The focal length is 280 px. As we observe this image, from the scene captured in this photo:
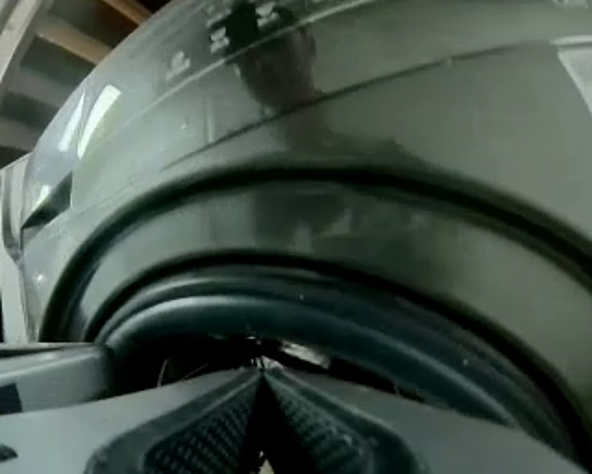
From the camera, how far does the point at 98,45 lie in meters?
0.993

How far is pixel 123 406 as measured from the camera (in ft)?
0.196

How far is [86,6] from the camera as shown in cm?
79.8

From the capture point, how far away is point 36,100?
882 millimetres

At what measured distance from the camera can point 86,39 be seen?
3.027 ft

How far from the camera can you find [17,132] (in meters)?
0.927

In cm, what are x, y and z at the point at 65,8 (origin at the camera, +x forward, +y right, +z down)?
(75.8, -97.1, -100.3)

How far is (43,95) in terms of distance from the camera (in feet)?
2.952

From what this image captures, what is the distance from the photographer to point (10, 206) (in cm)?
44.7

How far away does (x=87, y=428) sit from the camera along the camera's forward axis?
0.154 ft
